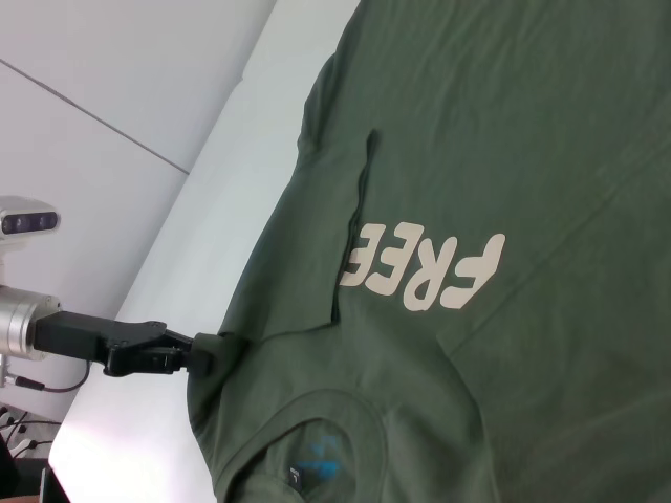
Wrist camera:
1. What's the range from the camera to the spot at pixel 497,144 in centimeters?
41.9
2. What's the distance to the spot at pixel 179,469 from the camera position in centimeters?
54.4
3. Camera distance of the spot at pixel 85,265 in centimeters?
92.3
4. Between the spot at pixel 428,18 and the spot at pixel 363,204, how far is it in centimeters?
19.1
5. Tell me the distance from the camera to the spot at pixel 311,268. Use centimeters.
52.3
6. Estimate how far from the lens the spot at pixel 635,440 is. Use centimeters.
26.8
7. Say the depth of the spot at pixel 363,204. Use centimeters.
51.5
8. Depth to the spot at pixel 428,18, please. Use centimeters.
57.4
